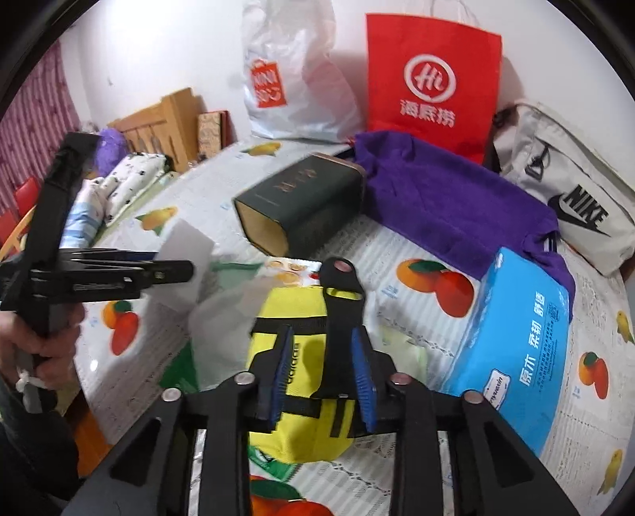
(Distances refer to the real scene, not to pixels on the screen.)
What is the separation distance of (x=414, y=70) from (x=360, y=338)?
1.363 feet

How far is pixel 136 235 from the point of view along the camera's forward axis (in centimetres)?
28.7

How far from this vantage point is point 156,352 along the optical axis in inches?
7.08

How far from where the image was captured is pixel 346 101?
374 mm

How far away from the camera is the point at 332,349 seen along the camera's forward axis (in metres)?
0.12

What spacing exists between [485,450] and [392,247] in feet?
0.73

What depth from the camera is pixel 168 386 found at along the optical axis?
15.1 cm

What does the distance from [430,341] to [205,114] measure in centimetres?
95.7

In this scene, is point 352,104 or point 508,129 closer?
point 508,129

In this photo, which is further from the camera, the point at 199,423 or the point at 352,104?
the point at 352,104

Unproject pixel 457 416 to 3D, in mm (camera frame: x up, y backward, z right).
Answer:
(-48, -61, 44)

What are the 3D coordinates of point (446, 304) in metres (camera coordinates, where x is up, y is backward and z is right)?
(-0.031, -0.206, 0.115)

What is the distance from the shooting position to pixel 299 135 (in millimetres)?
421

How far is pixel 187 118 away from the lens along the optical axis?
2.255 feet

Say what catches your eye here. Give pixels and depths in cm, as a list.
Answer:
- blue tissue pack (520, 341): 11.5 cm

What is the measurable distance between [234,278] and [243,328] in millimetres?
45

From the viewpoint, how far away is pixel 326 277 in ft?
0.51

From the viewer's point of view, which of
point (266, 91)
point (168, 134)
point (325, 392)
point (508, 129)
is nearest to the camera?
point (325, 392)
